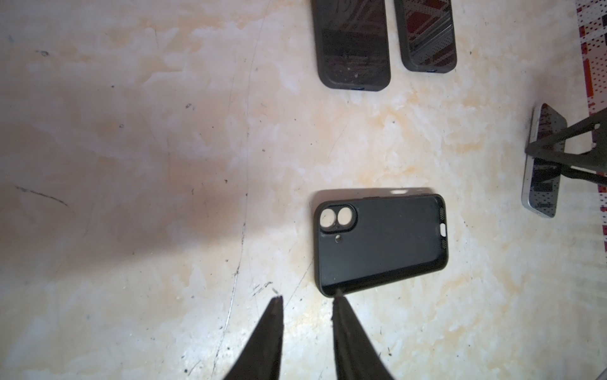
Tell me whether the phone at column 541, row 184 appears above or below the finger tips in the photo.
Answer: above
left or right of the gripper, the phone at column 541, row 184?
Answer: right
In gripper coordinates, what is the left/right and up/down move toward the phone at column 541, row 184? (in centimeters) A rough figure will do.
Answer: right by 33 centimeters; down by 4 centimeters
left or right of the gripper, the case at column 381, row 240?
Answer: right
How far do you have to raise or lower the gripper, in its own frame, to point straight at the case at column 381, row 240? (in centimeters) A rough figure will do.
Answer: down by 4 centimeters
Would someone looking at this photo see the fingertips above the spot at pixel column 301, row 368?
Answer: yes
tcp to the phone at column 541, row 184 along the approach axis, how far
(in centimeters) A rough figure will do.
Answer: around 20 centimeters
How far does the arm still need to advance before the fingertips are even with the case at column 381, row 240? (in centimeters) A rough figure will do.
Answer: around 10 centimeters
